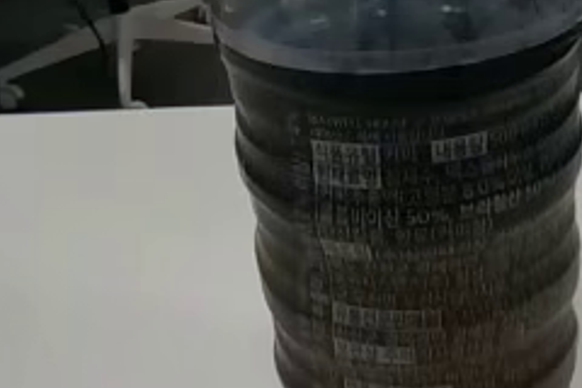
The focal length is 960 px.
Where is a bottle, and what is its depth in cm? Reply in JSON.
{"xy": [398, 20], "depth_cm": 14.5}
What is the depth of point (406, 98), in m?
0.15
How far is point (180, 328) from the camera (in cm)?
29.0
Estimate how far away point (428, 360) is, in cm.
18.0
